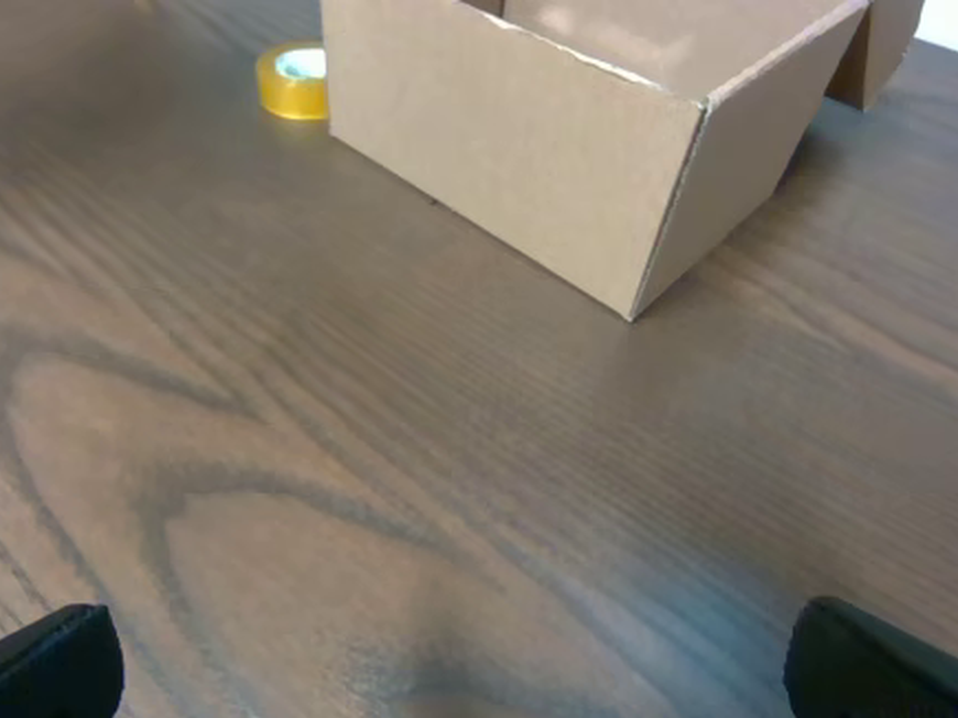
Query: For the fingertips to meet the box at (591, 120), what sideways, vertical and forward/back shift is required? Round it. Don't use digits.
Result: Five centimetres right, then five centimetres up, then twenty-one centimetres forward
